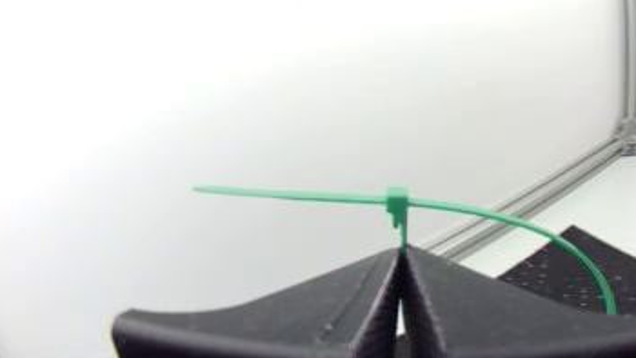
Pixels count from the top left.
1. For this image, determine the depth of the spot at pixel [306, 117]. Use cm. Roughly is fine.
The spot at pixel [306, 117] sits about 52 cm away.
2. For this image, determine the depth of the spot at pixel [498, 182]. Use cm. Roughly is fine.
The spot at pixel [498, 182] sits about 69 cm away.
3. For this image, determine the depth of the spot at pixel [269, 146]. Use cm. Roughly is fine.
The spot at pixel [269, 146] sits about 52 cm away.
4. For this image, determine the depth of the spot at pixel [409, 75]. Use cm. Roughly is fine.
The spot at pixel [409, 75] sits about 55 cm away.
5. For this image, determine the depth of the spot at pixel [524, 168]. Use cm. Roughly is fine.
The spot at pixel [524, 168] sits about 70 cm away.
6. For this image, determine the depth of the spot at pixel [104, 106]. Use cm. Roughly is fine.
The spot at pixel [104, 106] sits about 43 cm away.
